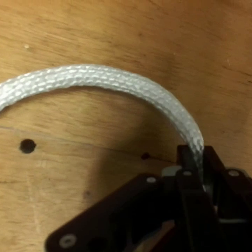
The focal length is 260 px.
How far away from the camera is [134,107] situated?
7.13 inches

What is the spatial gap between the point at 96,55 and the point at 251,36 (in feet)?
0.394

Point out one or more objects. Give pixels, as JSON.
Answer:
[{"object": "white cable", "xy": [92, 75]}]

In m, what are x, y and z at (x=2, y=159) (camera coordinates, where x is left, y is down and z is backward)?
(0.078, 0.022, -0.171)

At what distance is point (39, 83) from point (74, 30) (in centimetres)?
4.6

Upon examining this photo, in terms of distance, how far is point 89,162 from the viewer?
0.176 metres

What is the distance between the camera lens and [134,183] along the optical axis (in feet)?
0.386

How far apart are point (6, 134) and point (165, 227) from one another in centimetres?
12.3

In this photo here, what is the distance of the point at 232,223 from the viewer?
0.301ft

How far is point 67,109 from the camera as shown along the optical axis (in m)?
0.176

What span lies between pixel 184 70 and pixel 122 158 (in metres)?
0.078

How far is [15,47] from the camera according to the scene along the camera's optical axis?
0.175 metres

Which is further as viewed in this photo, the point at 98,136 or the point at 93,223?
the point at 98,136

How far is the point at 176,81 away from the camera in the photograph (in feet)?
0.607

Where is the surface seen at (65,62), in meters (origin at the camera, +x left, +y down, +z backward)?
(0.040, -0.043, -0.178)

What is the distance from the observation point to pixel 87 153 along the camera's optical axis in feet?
0.579

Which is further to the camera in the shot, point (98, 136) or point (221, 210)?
point (98, 136)
